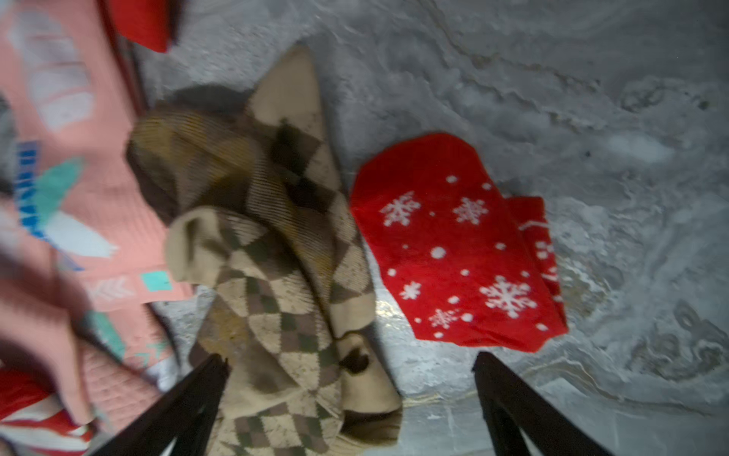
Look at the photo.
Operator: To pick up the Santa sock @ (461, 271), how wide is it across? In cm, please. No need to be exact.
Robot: 10 centimetres
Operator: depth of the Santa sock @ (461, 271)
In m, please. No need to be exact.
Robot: 0.15 metres
